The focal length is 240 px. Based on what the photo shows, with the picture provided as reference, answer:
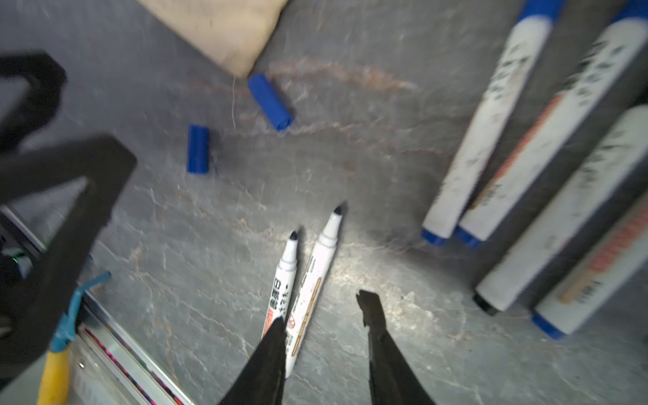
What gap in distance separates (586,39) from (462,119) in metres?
0.057

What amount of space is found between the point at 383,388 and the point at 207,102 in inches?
7.73

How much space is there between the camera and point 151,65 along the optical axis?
19.7 centimetres

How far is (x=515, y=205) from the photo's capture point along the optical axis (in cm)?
12.0

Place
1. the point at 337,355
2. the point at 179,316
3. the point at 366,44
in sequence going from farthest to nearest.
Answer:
the point at 179,316 → the point at 337,355 → the point at 366,44

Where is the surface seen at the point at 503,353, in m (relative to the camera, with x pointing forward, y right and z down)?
(0.129, 0.097, 0.076)

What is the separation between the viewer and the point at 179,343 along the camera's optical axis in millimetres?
222

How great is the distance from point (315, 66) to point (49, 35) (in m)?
0.308

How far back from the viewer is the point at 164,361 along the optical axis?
23.2 cm

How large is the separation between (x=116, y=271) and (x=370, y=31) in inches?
12.06

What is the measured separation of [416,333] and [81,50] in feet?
1.212

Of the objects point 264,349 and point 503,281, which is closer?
point 264,349

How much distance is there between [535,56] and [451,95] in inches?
1.37

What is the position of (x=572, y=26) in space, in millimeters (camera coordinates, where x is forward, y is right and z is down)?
(104, 113, -75)

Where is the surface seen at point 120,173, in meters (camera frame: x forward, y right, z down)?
(0.092, -0.078, -0.010)

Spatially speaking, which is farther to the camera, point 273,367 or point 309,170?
point 309,170

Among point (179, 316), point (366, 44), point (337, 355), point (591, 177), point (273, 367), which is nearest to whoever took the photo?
point (273, 367)

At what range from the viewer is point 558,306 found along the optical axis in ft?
0.360

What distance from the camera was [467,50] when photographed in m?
0.118

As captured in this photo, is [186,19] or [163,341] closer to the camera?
[186,19]

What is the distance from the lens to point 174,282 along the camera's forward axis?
0.706ft

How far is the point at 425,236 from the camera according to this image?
4.95 inches

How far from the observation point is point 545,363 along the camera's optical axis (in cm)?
12.3
